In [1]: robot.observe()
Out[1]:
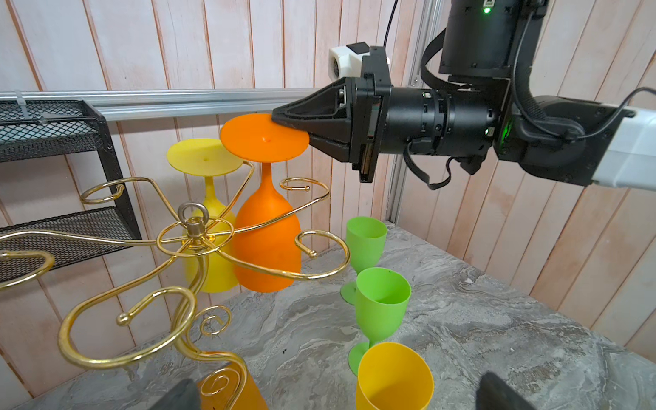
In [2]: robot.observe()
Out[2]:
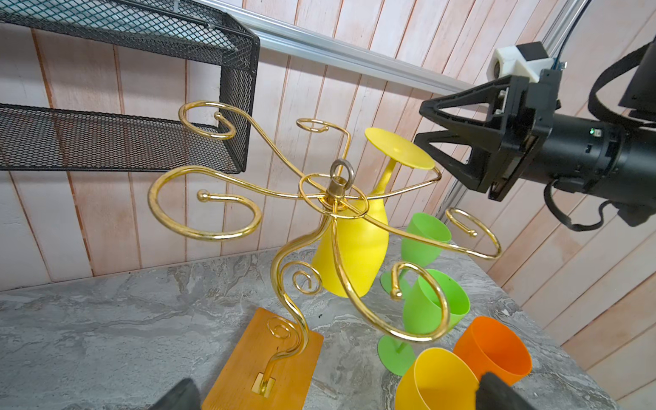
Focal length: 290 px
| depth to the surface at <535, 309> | 72.5 cm |
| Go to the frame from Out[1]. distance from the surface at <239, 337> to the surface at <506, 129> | 50.6 cm |
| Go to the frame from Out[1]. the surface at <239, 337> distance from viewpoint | 51.4 cm |
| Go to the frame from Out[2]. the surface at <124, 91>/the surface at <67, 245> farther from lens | the surface at <67, 245> |
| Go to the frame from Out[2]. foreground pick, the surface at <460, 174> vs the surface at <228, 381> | the surface at <460, 174> |
